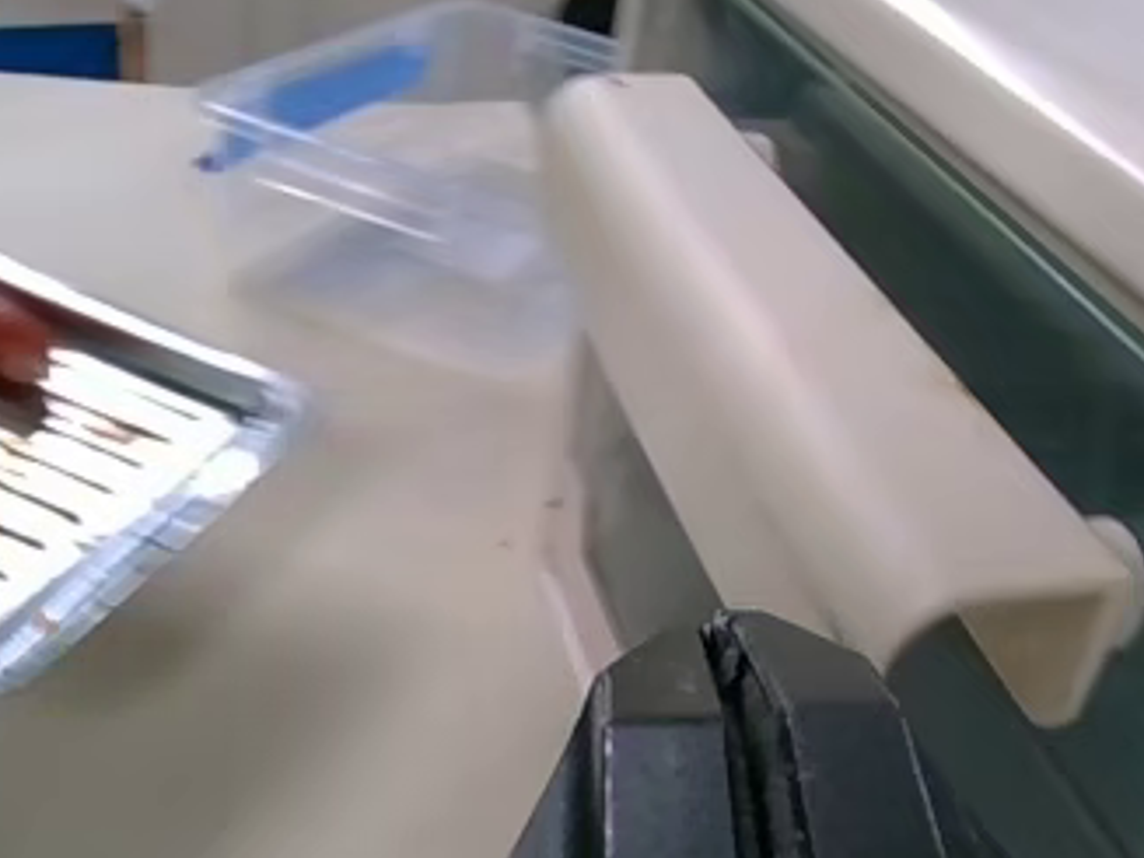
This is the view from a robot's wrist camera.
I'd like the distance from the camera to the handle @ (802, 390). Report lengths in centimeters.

The handle @ (802, 390) is at a depth of 13.6 cm.

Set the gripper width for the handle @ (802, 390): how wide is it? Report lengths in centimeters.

The real width of the handle @ (802, 390) is roughly 3.3 cm.

